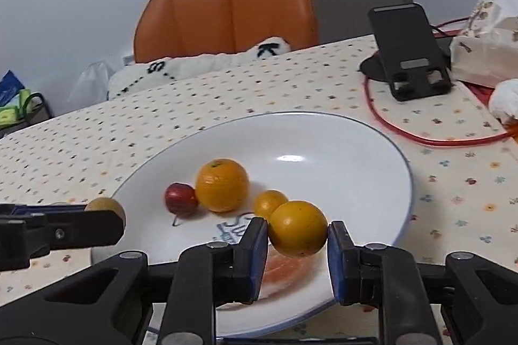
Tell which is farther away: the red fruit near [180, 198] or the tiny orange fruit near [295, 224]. The red fruit.
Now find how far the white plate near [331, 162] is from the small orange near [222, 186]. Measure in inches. Approx. 3.2 inches.
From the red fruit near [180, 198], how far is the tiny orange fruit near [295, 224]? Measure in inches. Approx. 6.8 inches.
